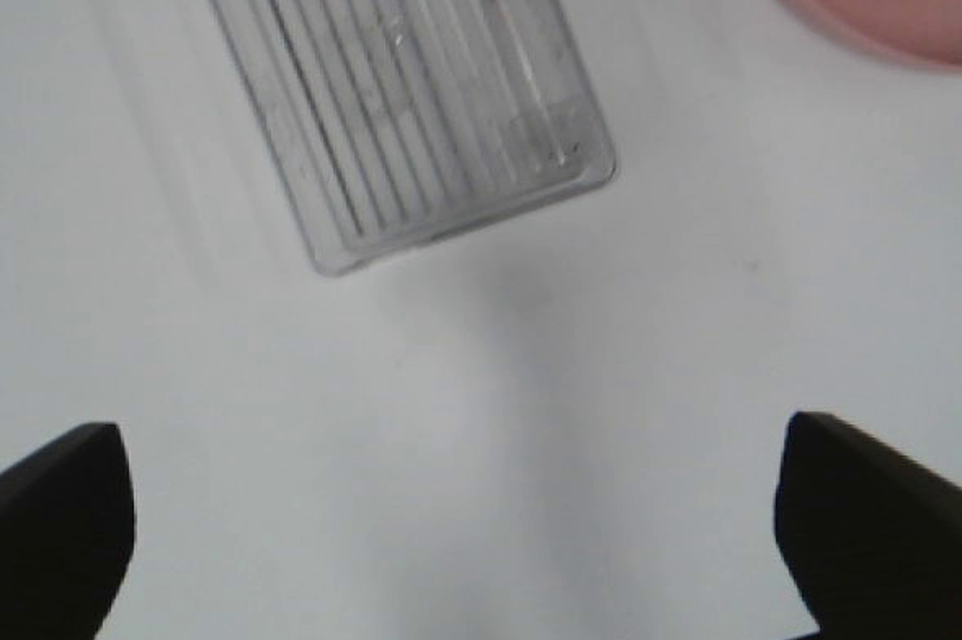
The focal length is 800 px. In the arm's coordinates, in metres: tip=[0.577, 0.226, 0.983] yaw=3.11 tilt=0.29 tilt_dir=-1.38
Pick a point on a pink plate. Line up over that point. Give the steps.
Pink plate: pixel (917, 17)
Going straight down, the gripper lands at: (479, 290)
Error right in the image ≈ 0.185 m
Error up in the image ≈ 0.123 m
Image right, in the arm's axes = (cos(yaw), sin(yaw)) = (cos(3.11), sin(3.11)) = (-1.000, 0.032)
Image up, in the arm's axes = (-sin(yaw), cos(yaw)) = (-0.032, -1.000)
Move = error right · image right + error up · image up = 0.185 · (-1.000, 0.032) + 0.123 · (-0.032, -1.000) = (-0.189, -0.117) m
New position = tip + move = (0.577, 0.226) + (-0.189, -0.117) = (0.388, 0.109) m
Distance to move = √((-0.189)² + (-0.117)²) = 0.222 m
Lined up before moving (within 0.02 m)? 0.222 ≥ 0.02, so no
